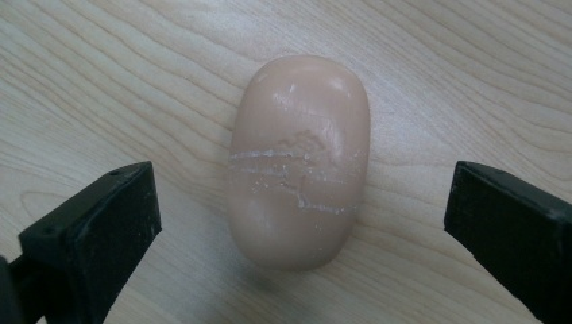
[INFO] the peach soap bar length estimate (millimetres): 91
[INFO] the peach soap bar range from camera (millimetres): 115
[INFO] the peach soap bar width, estimated (millimetres): 56
